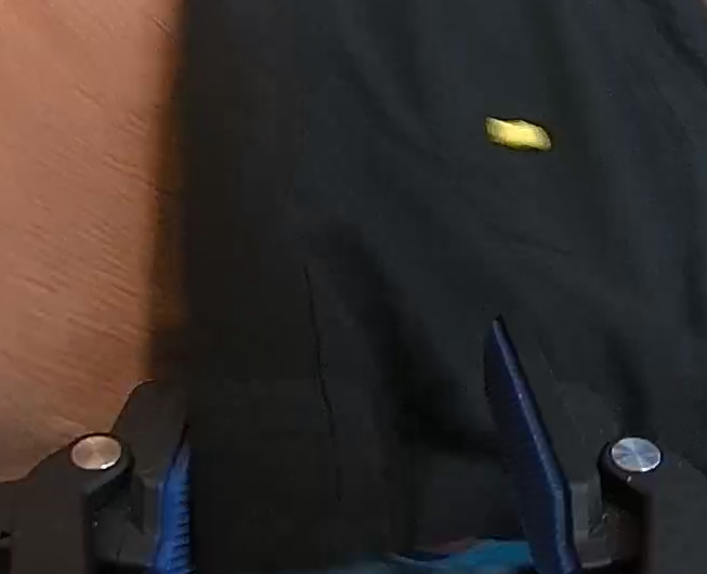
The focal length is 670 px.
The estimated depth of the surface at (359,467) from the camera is one hundred thirty-one millimetres.
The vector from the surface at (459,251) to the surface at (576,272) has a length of sixty-eight millimetres.
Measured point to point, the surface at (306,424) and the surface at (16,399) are fifty-four millimetres apart.
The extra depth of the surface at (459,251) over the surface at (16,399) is seventy-five millimetres.
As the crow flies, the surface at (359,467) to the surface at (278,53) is ninety-two millimetres.
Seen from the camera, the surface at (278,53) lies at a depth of one hundred forty-three millimetres.
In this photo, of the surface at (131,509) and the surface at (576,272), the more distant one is the surface at (576,272).
